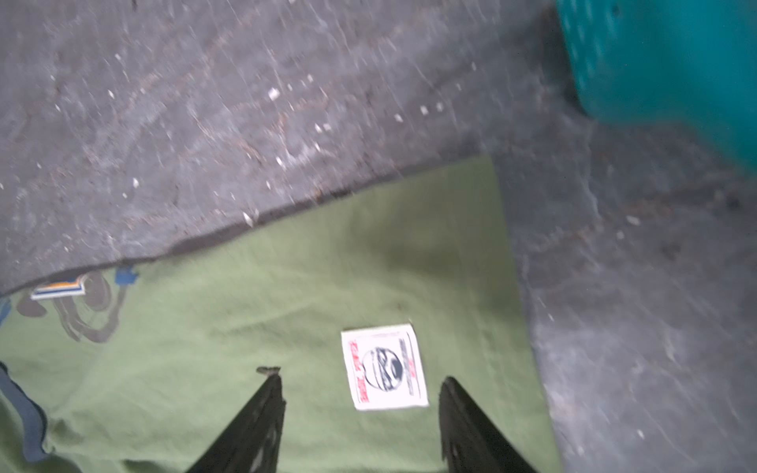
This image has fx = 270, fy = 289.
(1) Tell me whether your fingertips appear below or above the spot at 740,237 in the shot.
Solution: In the shot, the fingertips are below the spot at 740,237.
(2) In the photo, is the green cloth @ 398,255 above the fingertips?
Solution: Yes.
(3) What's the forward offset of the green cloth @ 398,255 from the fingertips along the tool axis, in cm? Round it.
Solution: 6 cm from the fingertips.
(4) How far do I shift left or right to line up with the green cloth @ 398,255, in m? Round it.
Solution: Roughly 0.02 m right.
